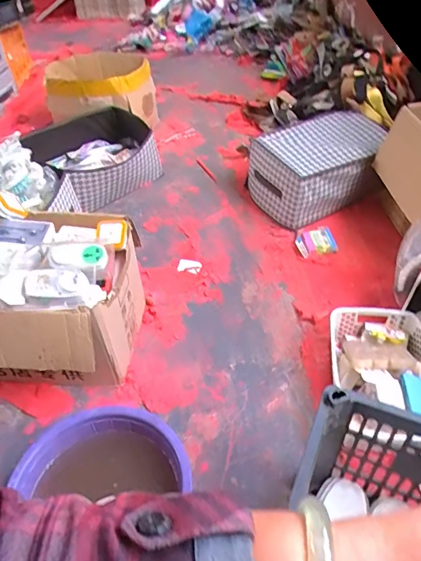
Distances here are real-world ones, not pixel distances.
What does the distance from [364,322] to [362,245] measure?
1.227ft

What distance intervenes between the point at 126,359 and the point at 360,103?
3.664 feet

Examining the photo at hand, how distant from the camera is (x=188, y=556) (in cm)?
22.4

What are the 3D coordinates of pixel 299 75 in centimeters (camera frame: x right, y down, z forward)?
(41.3, -95.1, 201.6)

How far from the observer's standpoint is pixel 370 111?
1435 millimetres

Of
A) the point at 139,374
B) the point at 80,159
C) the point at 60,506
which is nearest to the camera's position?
the point at 60,506

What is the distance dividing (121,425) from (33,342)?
0.723 feet

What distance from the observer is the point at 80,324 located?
29.96 inches

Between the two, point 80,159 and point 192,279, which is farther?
point 80,159

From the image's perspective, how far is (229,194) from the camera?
1.547 meters

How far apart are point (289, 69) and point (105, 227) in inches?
63.58

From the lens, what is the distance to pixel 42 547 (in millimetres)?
229

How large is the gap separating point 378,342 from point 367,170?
661mm

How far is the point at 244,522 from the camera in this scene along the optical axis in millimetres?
230

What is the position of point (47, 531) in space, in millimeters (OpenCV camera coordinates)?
(-89, 137, 237)

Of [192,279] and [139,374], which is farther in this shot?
[192,279]

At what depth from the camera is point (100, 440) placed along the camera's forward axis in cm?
80.3

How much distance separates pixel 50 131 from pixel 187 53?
58.27 inches

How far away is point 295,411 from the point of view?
88.9 cm

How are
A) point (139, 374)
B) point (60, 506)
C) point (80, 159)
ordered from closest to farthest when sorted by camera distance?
point (60, 506) → point (139, 374) → point (80, 159)

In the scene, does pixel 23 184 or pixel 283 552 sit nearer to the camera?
pixel 283 552

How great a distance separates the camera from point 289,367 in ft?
3.184

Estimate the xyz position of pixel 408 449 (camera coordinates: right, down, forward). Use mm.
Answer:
(278, 237, 610)
